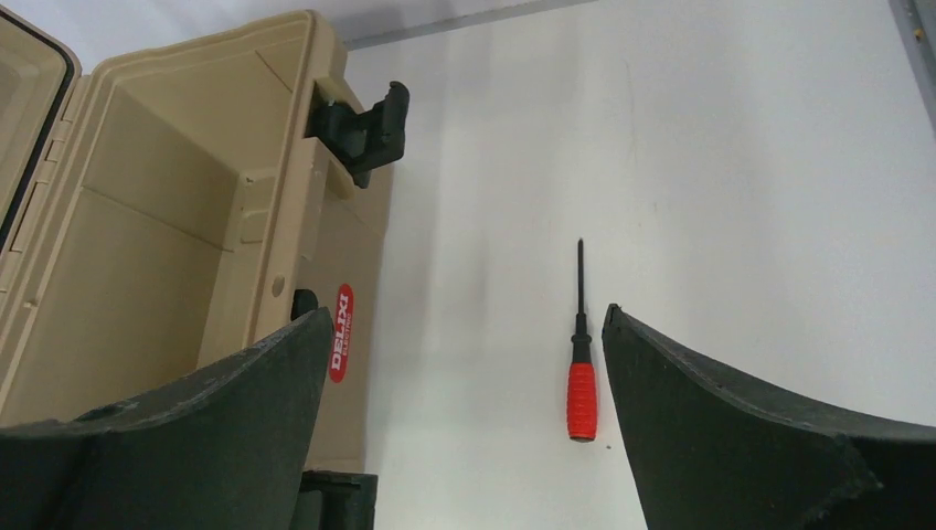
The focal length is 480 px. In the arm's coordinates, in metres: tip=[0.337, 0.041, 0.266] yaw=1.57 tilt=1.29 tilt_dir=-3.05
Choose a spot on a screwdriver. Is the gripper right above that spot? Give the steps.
Screwdriver: pixel (583, 394)
Where the gripper would land: (562, 402)
Error right in the image ≈ 0.018 m
Error up in the image ≈ 0.003 m
Image right, in the arm's axes = (cos(yaw), sin(yaw)) = (cos(1.57), sin(1.57)) = (0.001, 1.000)
Image up, in the arm's axes = (-sin(yaw), cos(yaw)) = (-1.000, 0.001)
Move = error right * image right + error up * image up = 0.018 * (0.001, 1.000) + 0.003 * (-1.000, 0.001) = (-0.003, 0.018) m
Target = tip + move = (0.337, 0.041) + (-0.003, 0.018) = (0.334, 0.059) m
Distance to move = sqrt((-0.003)^2 + 0.018^2) = 0.018 m
Lined up (within 0.02 m)? 0.018 < 0.02, so yes
